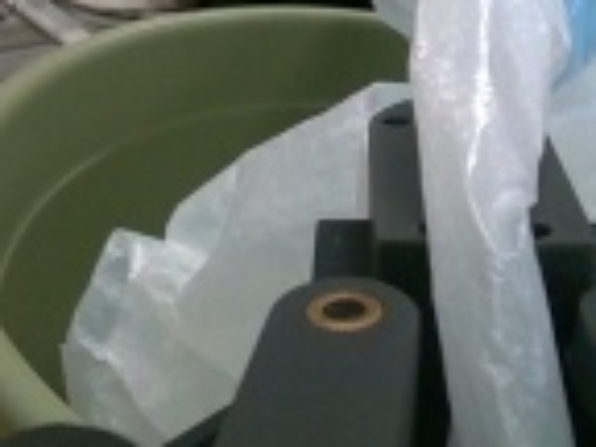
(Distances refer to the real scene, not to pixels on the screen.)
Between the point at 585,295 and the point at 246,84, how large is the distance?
0.209m

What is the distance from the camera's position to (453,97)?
3.75 inches

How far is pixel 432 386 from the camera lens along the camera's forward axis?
8.8cm

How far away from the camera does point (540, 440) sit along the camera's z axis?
7.8 cm

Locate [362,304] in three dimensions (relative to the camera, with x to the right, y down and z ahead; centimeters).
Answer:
(0.6, 0.7, 8.0)

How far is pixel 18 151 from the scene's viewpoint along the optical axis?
208 millimetres

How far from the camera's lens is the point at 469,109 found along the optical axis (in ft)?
0.309

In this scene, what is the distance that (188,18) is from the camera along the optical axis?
25.7 centimetres

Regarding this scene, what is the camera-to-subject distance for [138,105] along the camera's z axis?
253 mm

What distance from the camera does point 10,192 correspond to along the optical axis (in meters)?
0.206

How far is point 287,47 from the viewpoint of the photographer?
27.8 cm

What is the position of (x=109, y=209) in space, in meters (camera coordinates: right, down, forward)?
(-0.050, -0.004, 0.250)

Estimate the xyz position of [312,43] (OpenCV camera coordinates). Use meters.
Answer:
(0.005, -0.056, 0.280)

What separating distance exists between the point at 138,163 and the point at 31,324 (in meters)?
0.061

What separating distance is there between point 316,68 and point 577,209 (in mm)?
201

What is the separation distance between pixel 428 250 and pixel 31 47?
208.8cm
